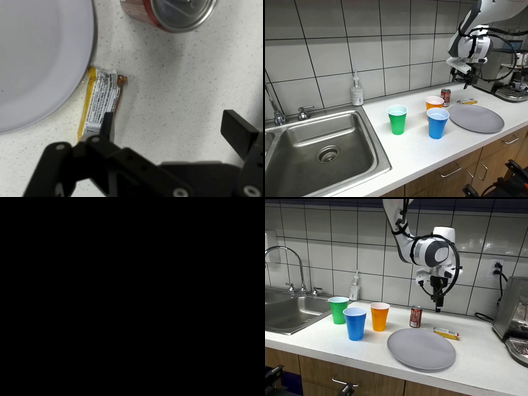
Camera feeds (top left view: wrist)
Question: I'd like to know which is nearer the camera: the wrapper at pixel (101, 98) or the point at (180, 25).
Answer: point at (180, 25)

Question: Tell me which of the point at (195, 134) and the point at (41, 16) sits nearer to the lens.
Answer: point at (41, 16)

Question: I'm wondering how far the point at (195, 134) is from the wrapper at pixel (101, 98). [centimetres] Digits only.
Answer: 19.3

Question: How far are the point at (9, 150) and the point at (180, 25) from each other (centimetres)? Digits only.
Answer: 26.9

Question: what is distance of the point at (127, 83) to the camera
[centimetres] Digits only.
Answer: 27.4

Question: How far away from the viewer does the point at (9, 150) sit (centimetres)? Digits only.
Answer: 27.3

